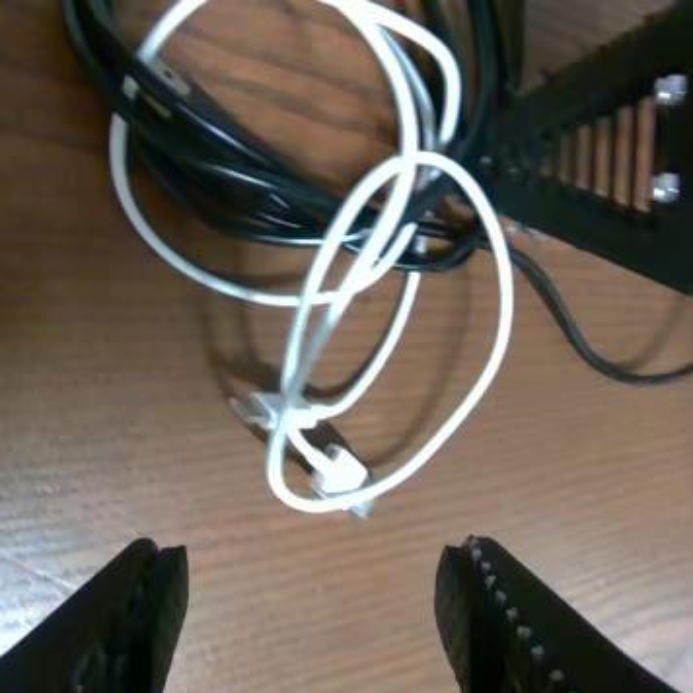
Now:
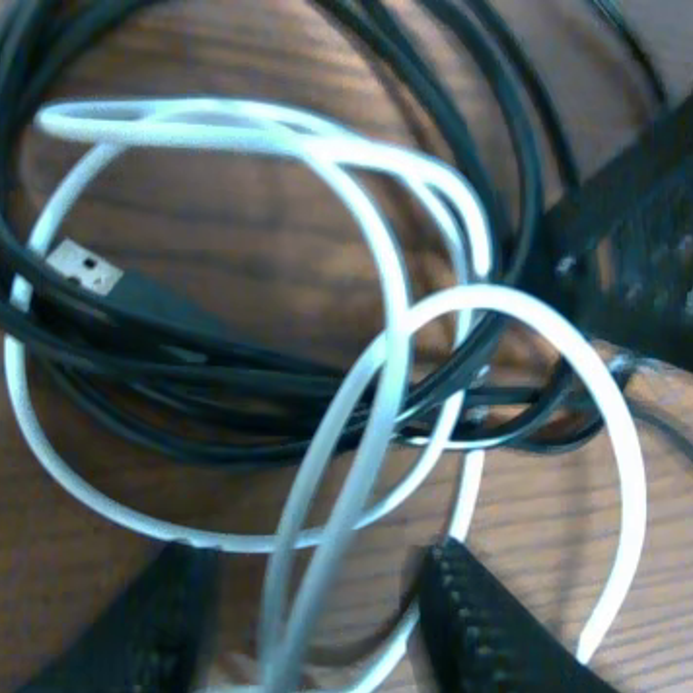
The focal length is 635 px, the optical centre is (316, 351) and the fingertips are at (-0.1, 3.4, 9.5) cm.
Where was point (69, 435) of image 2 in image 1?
[148, 208]
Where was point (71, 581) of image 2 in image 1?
[155, 310]
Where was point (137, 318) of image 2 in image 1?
[203, 121]
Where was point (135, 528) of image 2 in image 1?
[196, 278]
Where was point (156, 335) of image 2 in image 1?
[215, 138]
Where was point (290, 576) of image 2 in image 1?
[308, 322]
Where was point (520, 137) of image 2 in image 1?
[480, 47]
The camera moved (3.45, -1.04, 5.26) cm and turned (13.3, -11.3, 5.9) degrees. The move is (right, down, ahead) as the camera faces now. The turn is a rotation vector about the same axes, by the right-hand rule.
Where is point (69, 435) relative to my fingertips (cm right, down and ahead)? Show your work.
Match in image 1: (148, 208)
Lens distortion: small
With the camera's turn undone = (148, 208) rotated by (-13.3, 11.3, -5.9) degrees = (274, 371)
Parallax in x = 274 - 69 = 205 px
Pixels from centre = 274 - 316 = -42 px
Depth = (focal length × move right - pixels from centre × move ahead) / parallax = (635 × 3.45 - (-42) × 5.26) / 205 = (2190.75 - (-220.92)) / 205 = 2411.67 / 205 = 11.8 cm
Right of the camera = (x - centre x) × depth / focal length = (69 - 316) × 11.8 / 635 = -4.6 cm
Down from the camera = (y - centre y) × depth / focal length = (435 - 351) × 11.8 / 635 = 1.6 cm
Offset = (right, down, depth) - fingertips = (-4.6, 1.6, 11.8) - (-0.1, 3.4, 9.5) = (-4.5, -1.8, 2.3) cm
Between the fingers? no
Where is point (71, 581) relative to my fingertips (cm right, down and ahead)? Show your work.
Match in image 1: (155, 310)
Lens distortion: small
With the camera's turn undone = (155, 310) rotated by (-13.3, 11.3, -5.9) degrees = (287, 468)
Parallax in x = 287 - 71 = 216 px
Pixels from centre = 287 - 316 = -29 px
Depth = (focal length × move right - pixels from centre × move ahead) / parallax = (635 × 3.45 - (-29) × 5.26) / 216 = (2190.75 - (-152.54)) / 216 = 2343.29 / 216 = 10.8 cm
Right of the camera = (x - centre x) × depth / focal length = (71 - 316) × 10.8 / 635 = -4.2 cm
Down from the camera = (y - centre y) × depth / focal length = (581 - 351) × 10.8 / 635 = 3.9 cm
Offset = (right, down, depth) - fingertips = (-4.2, 3.9, 10.8) - (-0.1, 3.4, 9.5) = (-4.1, 0.5, 1.3) cm
Between the fingers? maybe
